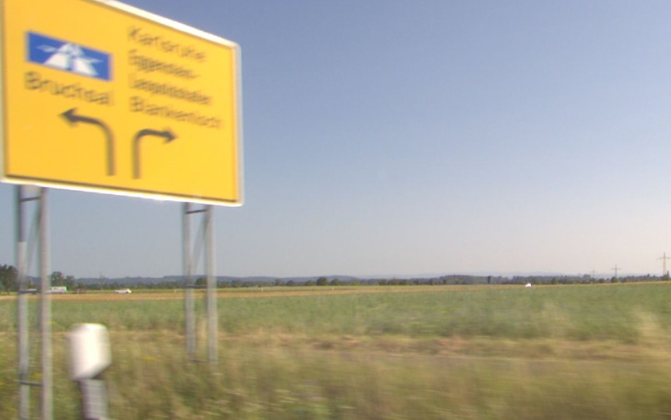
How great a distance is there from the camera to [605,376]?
5217mm

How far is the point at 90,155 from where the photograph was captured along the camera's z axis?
692 centimetres

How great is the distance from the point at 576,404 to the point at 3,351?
8371 mm

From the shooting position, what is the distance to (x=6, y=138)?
6.44 meters

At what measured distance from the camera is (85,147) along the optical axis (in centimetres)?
689

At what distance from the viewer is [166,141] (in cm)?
753

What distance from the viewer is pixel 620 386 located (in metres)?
4.82

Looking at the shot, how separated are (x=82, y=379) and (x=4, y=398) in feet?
20.6

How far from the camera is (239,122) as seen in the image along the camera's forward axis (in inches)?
324

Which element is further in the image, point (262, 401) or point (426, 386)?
point (262, 401)

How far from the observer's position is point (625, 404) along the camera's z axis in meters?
4.60

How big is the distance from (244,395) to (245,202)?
8.49 feet

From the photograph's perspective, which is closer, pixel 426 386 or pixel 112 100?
pixel 426 386

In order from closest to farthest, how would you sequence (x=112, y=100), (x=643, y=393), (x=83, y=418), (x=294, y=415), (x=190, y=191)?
1. (x=83, y=418)
2. (x=643, y=393)
3. (x=294, y=415)
4. (x=112, y=100)
5. (x=190, y=191)

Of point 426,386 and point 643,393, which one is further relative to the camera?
point 426,386

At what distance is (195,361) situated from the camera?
804 cm

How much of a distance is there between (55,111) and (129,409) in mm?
4035

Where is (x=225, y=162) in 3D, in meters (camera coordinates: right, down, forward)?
(-1.16, -0.48, 8.04)

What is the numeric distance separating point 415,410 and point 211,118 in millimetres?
4024

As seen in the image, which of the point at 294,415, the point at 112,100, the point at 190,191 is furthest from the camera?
the point at 190,191

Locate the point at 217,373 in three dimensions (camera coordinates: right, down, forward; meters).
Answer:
(-1.19, 1.62, 7.24)

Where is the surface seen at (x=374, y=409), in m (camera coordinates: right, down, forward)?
(0.33, 1.61, 5.69)

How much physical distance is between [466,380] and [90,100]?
4.25 metres
